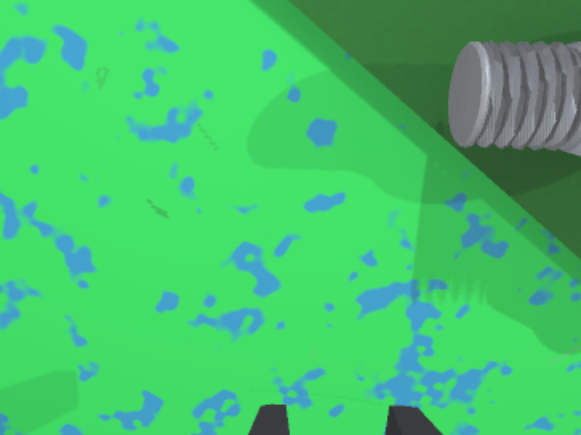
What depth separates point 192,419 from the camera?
132mm

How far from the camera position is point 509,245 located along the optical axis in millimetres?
120

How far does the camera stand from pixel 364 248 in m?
0.12

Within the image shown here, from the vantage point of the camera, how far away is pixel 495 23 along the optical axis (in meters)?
0.10

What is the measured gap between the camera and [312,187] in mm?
113

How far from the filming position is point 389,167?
112 millimetres

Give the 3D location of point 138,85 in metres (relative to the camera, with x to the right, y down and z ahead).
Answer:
(-0.023, -0.020, 0.103)

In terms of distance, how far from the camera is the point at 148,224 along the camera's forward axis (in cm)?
11.3

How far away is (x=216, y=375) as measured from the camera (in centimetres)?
12.7

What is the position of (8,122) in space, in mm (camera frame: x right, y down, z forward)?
(-44, -15, 104)

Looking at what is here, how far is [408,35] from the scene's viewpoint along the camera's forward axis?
0.330 ft

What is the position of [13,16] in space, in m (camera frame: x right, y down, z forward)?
(-0.040, -0.029, 0.097)
